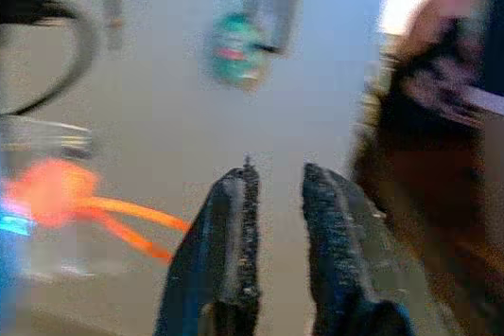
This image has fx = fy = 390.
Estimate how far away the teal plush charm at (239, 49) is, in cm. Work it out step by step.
Real span: about 10.0 cm
Endpoints: (237, 85), (242, 13)
Span in the image = sqrt((242 - 237)^2 + (85 - 13)^2) = 72 px
Depth = focal length * real span / span in the image = 390 * 10.0 / 72 = 54.2 cm
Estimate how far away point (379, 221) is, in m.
0.08
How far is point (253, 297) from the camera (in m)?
0.07
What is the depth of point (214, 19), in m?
0.55
